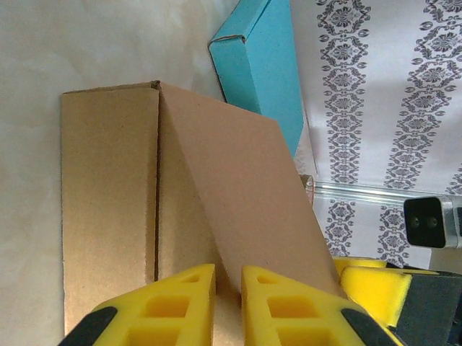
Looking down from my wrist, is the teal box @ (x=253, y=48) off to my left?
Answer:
no
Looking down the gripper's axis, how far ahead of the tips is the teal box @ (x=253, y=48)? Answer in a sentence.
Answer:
Along the tool axis, the teal box @ (x=253, y=48) sits beyond the tool tip by 174 mm.
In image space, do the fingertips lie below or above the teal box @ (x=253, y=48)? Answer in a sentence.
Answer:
The fingertips appear below the teal box @ (x=253, y=48) in the picture.
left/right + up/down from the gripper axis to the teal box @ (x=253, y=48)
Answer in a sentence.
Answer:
Aligning the claw with the teal box @ (x=253, y=48) in the gripper frame takes 19 mm to the right and 64 mm up.
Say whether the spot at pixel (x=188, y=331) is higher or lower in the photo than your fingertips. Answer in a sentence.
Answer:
The spot at pixel (x=188, y=331) is lower in the photo.
